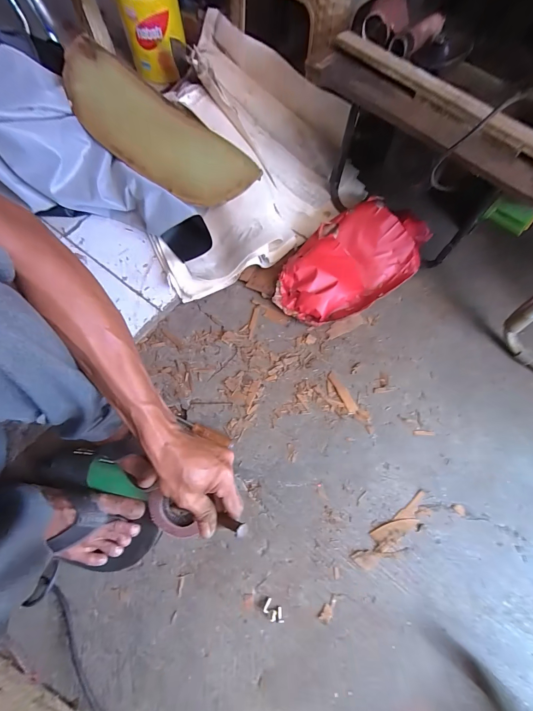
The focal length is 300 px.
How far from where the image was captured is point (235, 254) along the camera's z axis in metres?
0.605

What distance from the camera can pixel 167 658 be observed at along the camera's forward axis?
41.2cm

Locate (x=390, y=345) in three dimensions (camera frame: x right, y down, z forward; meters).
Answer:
(0.254, -0.018, 0.601)

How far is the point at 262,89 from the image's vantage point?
0.754 meters

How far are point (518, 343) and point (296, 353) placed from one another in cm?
44.2

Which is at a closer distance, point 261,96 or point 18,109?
point 18,109

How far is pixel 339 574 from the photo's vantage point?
0.449m

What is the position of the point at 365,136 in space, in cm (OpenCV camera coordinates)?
(20.1, -43.5, 62.4)

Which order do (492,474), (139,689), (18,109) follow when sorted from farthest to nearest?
1. (18,109)
2. (492,474)
3. (139,689)

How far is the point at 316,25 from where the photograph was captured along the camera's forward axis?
2.128 ft

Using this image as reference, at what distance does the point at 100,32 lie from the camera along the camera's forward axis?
0.789 meters

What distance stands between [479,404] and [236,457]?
1.560 ft

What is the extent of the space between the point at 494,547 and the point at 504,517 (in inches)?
2.12

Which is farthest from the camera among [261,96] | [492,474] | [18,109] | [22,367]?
[261,96]

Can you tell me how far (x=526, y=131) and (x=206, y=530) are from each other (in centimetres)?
70.7

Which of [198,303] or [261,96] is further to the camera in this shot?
[261,96]

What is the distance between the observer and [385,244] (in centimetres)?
63.7

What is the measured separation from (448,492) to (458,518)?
4.3 centimetres

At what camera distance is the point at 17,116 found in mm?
585

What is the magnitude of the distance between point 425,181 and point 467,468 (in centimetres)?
52.3

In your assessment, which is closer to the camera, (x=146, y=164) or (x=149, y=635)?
(x=149, y=635)

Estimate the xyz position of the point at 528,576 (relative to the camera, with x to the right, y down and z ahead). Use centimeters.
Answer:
(42.9, 36.4, 44.6)

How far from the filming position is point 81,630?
16.79 inches
